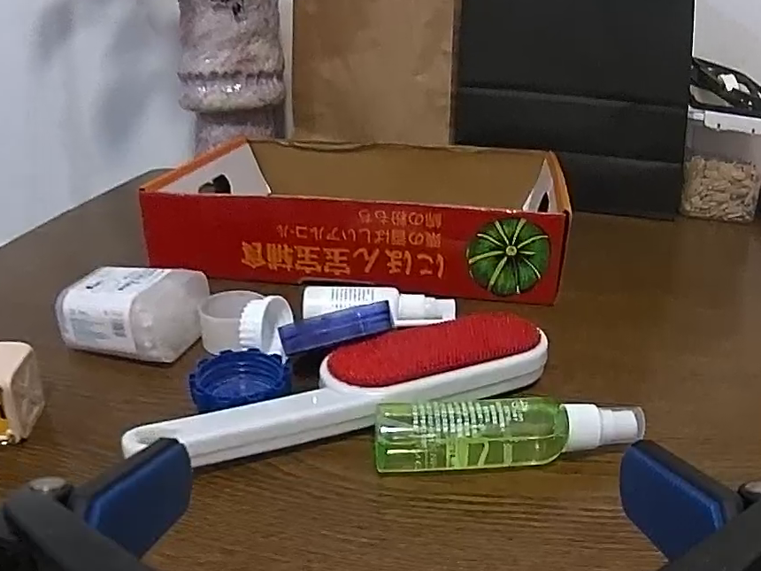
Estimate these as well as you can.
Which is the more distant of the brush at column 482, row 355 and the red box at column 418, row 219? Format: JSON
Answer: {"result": "red box"}
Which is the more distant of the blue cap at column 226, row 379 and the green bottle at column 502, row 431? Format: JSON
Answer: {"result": "blue cap"}
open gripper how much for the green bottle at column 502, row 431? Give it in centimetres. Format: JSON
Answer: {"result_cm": 3.1}
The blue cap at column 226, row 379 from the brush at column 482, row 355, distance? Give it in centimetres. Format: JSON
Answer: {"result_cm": 13.7}
